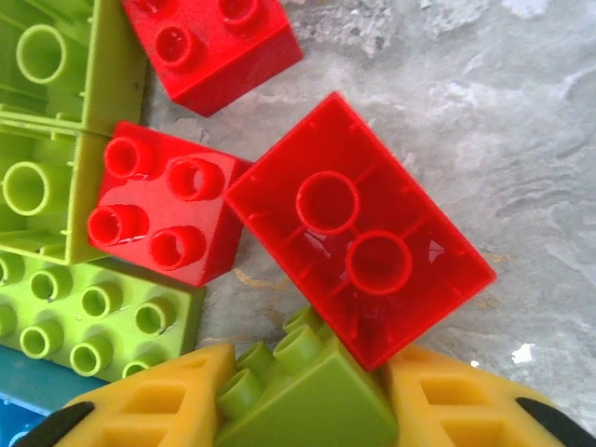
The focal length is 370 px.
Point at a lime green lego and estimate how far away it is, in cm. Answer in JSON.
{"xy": [106, 318], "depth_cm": 10.0}
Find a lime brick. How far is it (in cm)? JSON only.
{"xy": [73, 60], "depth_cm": 8.3}
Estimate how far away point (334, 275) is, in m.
0.078
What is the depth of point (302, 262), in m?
0.076
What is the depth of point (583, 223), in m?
0.086
